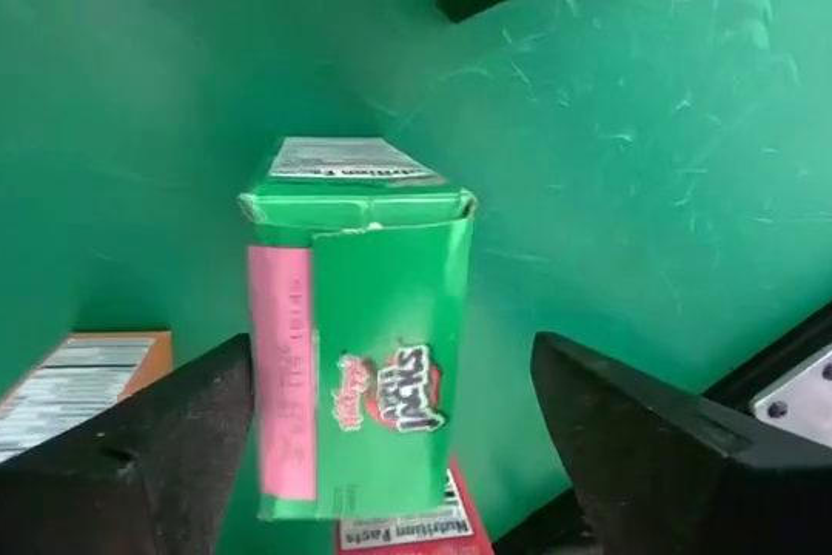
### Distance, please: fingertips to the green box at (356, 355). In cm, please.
1.7 centimetres

